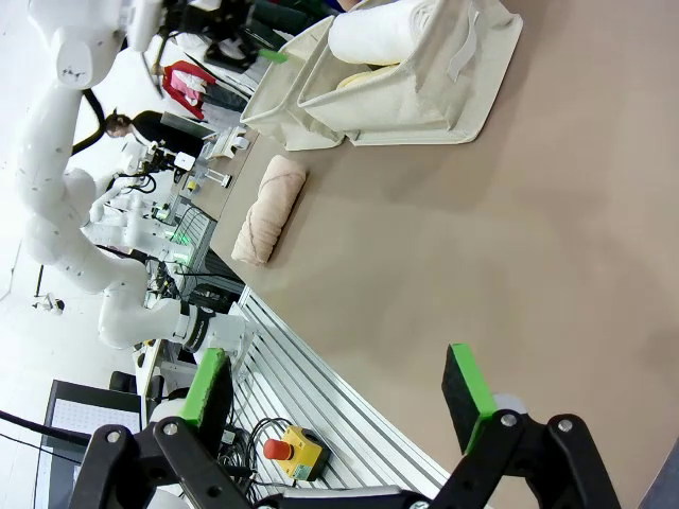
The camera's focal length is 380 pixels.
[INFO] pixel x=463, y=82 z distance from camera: 38 centimetres
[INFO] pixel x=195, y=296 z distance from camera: 215 centimetres
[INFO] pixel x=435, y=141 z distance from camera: 43 centimetres
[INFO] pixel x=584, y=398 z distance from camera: 22 centimetres
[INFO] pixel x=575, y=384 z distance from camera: 23 centimetres
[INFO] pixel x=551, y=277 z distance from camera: 28 centimetres
